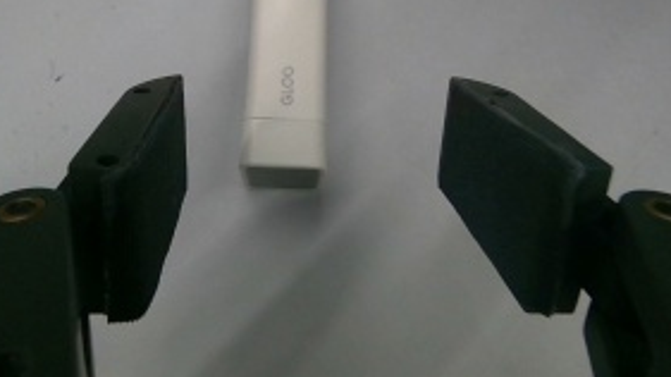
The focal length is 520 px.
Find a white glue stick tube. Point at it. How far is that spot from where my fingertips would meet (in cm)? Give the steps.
Where the fingertips would meet: at (328, 121), depth ≈ 11.2 cm
White glue stick tube: at (282, 163), depth ≈ 11.7 cm
Ahead = object depth − fingertip depth = 11.7 − 11.2 = 0.5 cm
Right of the fingertips ≈ -1.0 cm
Down from the fingertips ≈ 1.0 cm
Total distance = √(ahead² + right² + down²) = √(0.5² + (-1.0)² + 1.0²) = 1.5 cm
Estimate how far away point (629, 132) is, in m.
0.14
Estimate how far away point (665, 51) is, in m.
0.15
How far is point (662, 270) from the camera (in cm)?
5.9
